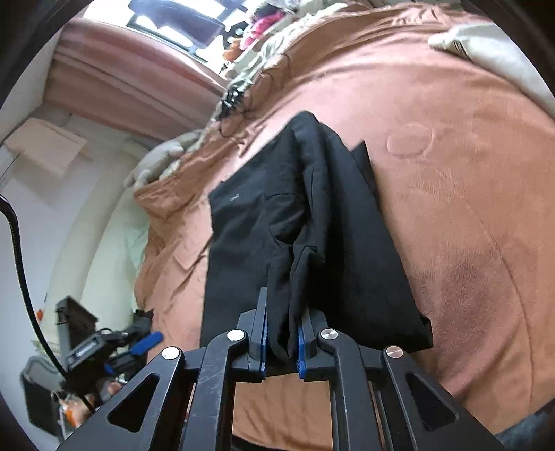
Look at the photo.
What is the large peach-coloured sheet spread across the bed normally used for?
It is normally used to cover a mattress so someone can sleep on it.
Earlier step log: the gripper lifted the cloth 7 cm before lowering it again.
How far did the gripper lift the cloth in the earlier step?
The gripper lifted the cloth 7 cm.
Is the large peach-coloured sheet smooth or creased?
The peach-coloured sheet is creased, with wrinkles across it.
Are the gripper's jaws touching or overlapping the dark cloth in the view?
Yes, they are.
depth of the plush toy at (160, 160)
Approximately 106.0 centimeters.
